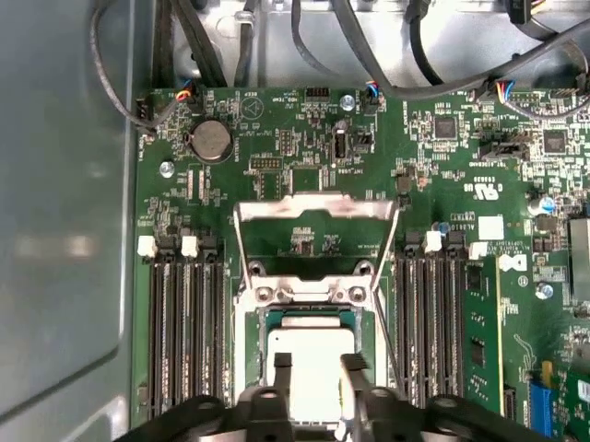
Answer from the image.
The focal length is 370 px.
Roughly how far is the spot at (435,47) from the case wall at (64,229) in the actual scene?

About 211 mm.

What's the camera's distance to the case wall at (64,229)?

Estimated at 136 mm.

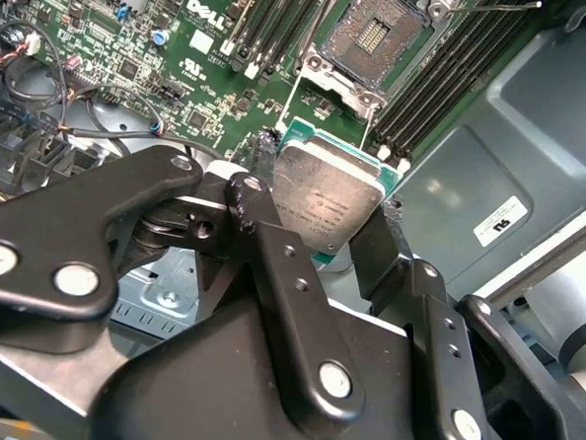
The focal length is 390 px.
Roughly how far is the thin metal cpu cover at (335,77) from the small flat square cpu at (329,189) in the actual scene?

About 158 mm.

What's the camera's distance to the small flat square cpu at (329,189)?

Estimated at 142 mm.

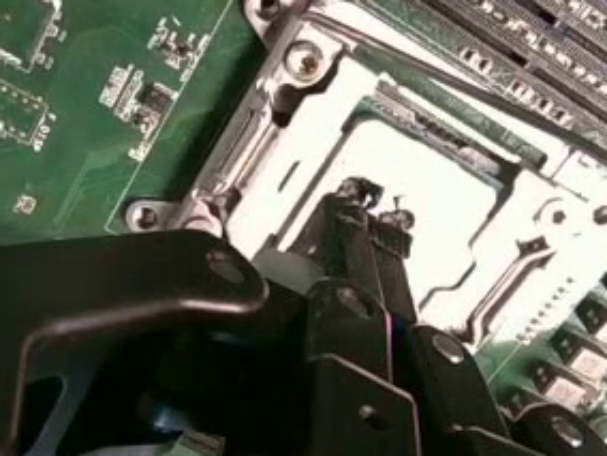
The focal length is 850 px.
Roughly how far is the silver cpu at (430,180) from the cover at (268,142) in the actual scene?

About 37 mm.

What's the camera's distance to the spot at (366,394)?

Estimated at 96 mm.

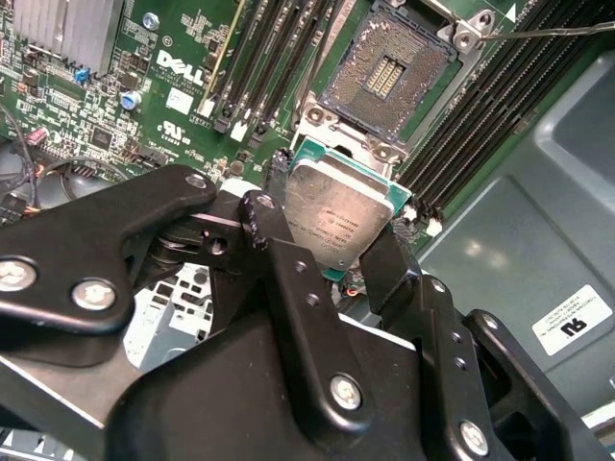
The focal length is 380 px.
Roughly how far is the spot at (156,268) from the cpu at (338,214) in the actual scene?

About 70 mm.

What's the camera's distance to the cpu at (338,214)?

Estimated at 146 mm.

